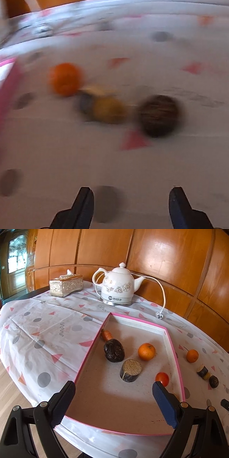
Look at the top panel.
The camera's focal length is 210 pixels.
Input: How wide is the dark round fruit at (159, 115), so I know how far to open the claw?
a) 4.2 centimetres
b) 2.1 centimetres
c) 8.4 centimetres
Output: a
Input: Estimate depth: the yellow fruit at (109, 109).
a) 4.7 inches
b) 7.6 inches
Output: b
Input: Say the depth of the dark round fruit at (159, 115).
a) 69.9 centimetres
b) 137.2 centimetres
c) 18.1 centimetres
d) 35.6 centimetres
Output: c
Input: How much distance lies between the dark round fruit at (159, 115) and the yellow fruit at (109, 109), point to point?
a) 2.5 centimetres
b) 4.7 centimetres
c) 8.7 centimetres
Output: b
